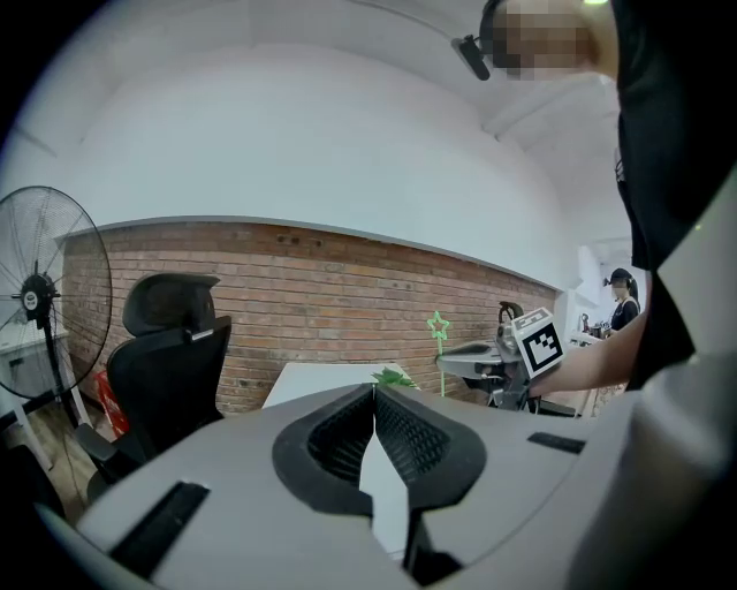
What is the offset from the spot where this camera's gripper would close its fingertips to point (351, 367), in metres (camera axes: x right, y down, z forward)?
(-0.111, 0.322, 0.764)

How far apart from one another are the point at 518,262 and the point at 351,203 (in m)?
1.40

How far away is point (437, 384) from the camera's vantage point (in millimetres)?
1119

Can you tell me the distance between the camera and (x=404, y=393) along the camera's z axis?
92 mm

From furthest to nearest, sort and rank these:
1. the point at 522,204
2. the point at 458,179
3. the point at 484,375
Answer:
the point at 522,204
the point at 458,179
the point at 484,375

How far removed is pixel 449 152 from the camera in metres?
0.95

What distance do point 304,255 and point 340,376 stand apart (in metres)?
0.62

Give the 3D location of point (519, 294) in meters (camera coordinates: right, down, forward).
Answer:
(1.479, -0.014, 1.424)

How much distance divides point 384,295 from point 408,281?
17.5cm

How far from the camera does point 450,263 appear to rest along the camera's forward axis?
3.657ft

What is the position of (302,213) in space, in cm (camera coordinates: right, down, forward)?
(-30.4, -36.3, 69.6)

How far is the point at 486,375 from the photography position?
218mm

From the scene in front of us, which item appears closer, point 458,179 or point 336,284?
point 336,284

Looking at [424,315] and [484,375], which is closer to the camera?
[484,375]

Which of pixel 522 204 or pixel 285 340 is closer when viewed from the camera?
pixel 285 340

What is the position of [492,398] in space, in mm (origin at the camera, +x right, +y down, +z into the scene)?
(195, 165, 223)

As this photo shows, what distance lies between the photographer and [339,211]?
746 mm

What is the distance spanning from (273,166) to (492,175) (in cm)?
156.6

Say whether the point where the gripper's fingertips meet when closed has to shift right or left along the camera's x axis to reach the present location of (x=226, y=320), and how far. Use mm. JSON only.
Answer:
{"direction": "left", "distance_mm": 560}

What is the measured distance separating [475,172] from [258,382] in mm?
1957

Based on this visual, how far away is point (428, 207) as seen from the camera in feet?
2.94

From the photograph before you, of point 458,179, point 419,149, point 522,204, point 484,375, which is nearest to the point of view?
point 484,375

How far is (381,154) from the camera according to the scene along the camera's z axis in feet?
2.62

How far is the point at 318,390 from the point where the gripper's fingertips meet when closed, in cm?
63.8

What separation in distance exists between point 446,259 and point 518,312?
0.59 meters

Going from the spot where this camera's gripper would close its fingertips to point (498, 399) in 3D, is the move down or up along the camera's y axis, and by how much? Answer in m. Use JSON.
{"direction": "down", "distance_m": 0.111}

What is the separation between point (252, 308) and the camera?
76.0 centimetres
